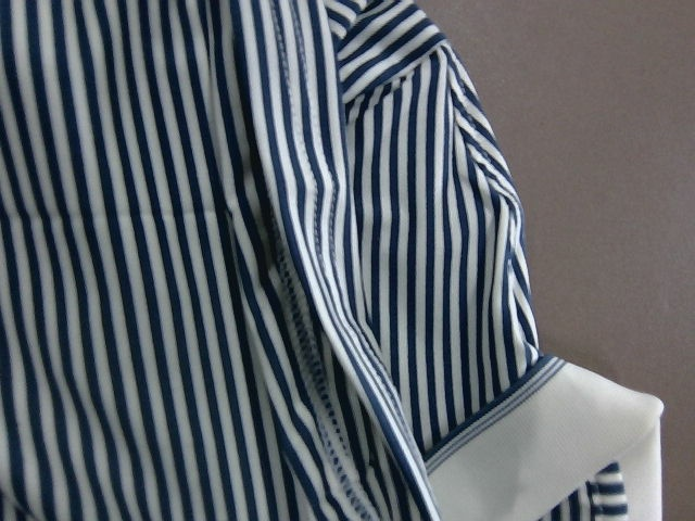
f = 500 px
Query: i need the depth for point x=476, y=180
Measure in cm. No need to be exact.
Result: 17 centimeters
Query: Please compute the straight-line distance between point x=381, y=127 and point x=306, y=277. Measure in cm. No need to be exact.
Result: 6 centimeters
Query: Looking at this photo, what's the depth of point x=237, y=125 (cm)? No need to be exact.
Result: 15 centimeters
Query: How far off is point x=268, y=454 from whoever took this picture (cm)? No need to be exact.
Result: 15 centimeters
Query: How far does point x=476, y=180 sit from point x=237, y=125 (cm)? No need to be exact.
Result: 8 centimeters
